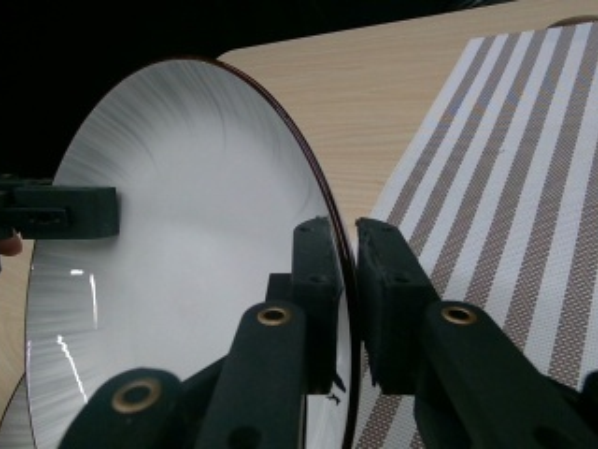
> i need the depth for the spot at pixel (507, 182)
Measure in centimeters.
26.5 cm.
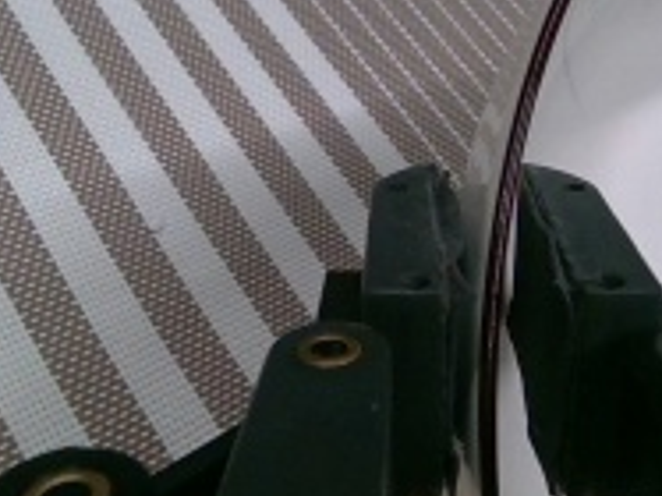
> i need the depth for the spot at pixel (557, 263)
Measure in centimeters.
8.1 cm.
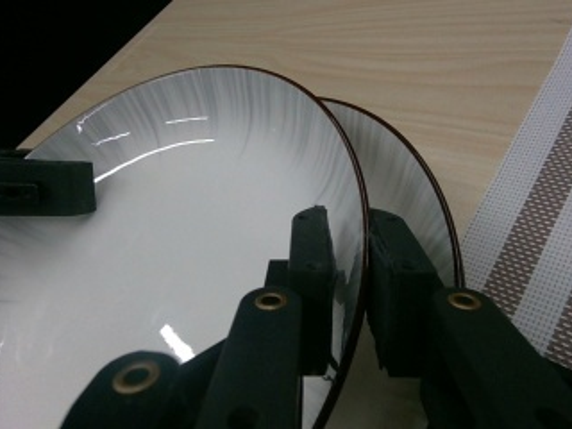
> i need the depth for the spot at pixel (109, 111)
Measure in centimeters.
18.7 cm.
